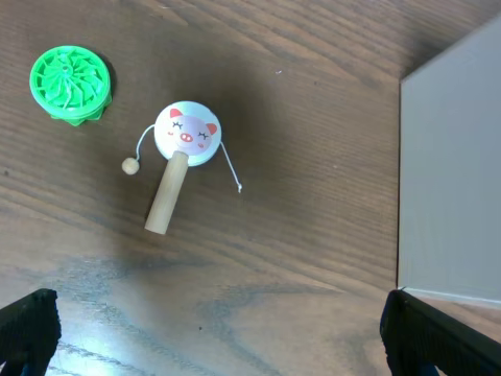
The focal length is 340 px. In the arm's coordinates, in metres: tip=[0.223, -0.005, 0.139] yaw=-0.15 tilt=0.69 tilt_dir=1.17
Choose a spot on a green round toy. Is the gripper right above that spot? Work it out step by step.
Green round toy: pixel (70, 78)
Going straight down, the gripper lands at: (171, 279)
Offset right in the picture ~ -0.074 m
Offset up in the picture ~ 0.131 m
Picture right, in the arm's axes = (cos(yaw), sin(yaw)) = (cos(-0.15), sin(-0.15)) = (0.989, -0.149)
Picture up, in the arm's axes = (-sin(yaw), cos(yaw)) = (0.149, 0.989)
Move = offset right * picture right + offset up * picture up = -0.074 * (0.989, -0.149) + 0.131 * (0.149, 0.989) = (-0.054, 0.141) m
Goal = tip + move = (0.223, -0.005) + (-0.054, 0.141) = (0.169, 0.136) m
Length of the move = sqrt((-0.054)**2 + 0.141**2) = 0.151 m
Lined up (within 0.02 m)? 0.151 >= 0.02, so no
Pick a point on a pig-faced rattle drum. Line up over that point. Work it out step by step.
Pig-faced rattle drum: pixel (188, 131)
Going straight down, the gripper lands at: (171, 279)
Offset right in the picture ~ 0.008 m
Offset up in the picture ~ 0.107 m
Picture right, in the arm's axes = (cos(yaw), sin(yaw)) = (cos(-0.15), sin(-0.15)) = (0.989, -0.149)
Picture up, in the arm's axes = (-sin(yaw), cos(yaw)) = (0.149, 0.989)
Move = offset right * picture right + offset up * picture up = 0.008 * (0.989, -0.149) + 0.107 * (0.149, 0.989) = (0.024, 0.105) m
Goal = tip + move = (0.223, -0.005) + (0.024, 0.105) = (0.247, 0.100) m
Length of the move = sqrt(0.024**2 + 0.105**2) = 0.108 m
Lined up before moving (within 0.02 m)? 0.108 >= 0.02, so no
